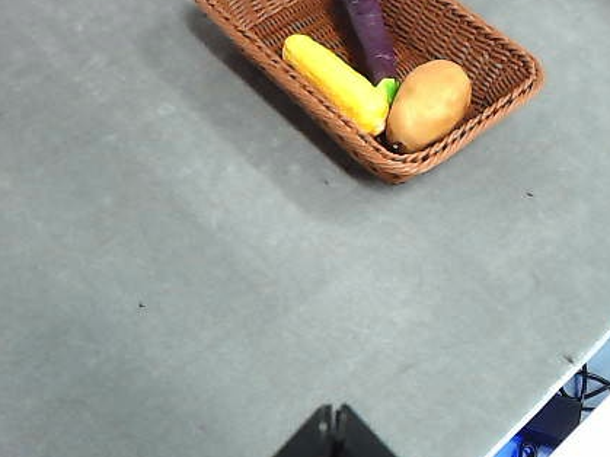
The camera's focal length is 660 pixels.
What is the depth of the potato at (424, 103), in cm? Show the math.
Real span ≈ 6.0 cm
Opposite edges: (401, 81), (451, 130)
Span in the image = √((451 - 401)² + (130 - 81)²) = 70 px
Depth = focal length × real span / span in the image = 660 × 6.0 / 70 = 56.6 cm
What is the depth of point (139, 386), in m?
0.466
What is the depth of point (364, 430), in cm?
11.9
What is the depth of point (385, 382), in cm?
48.2
